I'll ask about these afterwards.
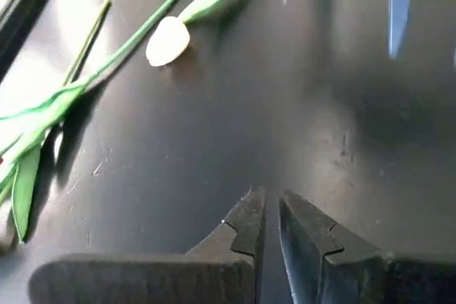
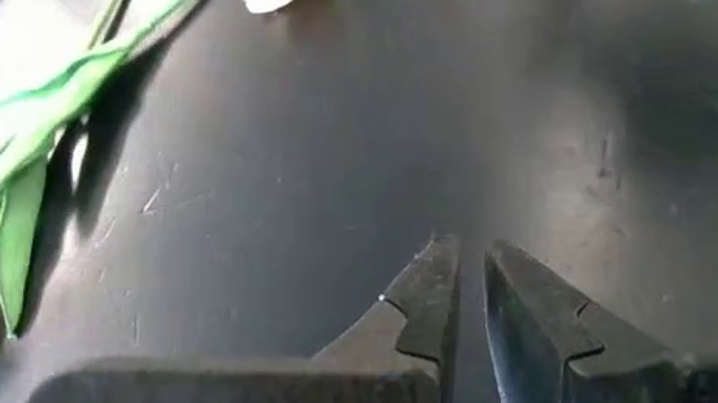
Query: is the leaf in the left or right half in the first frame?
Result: left
